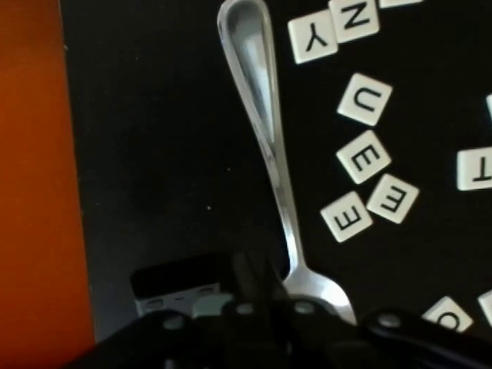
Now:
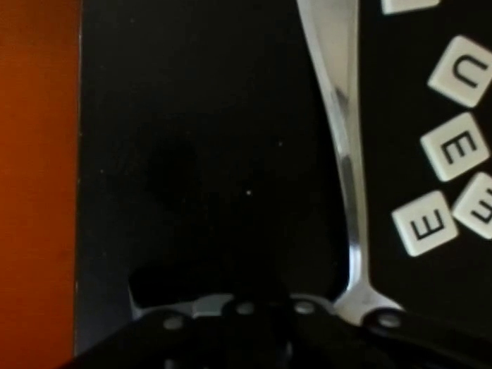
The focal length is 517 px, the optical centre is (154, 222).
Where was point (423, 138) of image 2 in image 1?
[338, 153]
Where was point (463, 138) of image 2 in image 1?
[368, 150]
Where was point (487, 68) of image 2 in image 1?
[381, 95]
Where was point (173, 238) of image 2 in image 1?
[156, 246]
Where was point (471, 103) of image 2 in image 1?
[372, 123]
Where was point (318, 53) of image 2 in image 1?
[248, 100]
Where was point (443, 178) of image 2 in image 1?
[356, 181]
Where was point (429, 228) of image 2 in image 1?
[349, 220]
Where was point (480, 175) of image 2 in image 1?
[385, 176]
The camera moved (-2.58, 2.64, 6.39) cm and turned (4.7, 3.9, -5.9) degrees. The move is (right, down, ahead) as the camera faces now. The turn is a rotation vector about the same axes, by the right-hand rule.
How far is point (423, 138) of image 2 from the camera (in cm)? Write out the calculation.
In image 1: (338, 153)
Lens distortion: small
Without the rotation = (338, 153) rotated by (-4.7, -3.9, 5.9) degrees = (302, 214)
Shift in x = 302 - 423 = -121 px
Pixels from centre = 302 - 154 = 148 px
Depth = (focal length * move right - pixels from centre * move ahead) / shift = (517 * (-2.58) - 148 * 6.39) / (-121) = (-1333.86 - 945.72) / (-121) = -2279.58 / (-121) = 18.8 cm
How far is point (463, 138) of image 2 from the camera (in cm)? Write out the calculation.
In image 1: (368, 150)
Lens distortion: small
Without the rotation = (368, 150) rotated by (-4.7, -3.9, 5.9) degrees = (331, 214)
Shift in x = 331 - 463 = -132 px
Pixels from centre = 331 - 154 = 177 px
Depth = (focal length * move right - pixels from centre * move ahead) / shift = (517 * (-2.58) - 177 * 6.39) / (-132) = (-1333.86 - 1131.03) / (-132) = -2464.89 / (-132) = 18.7 cm
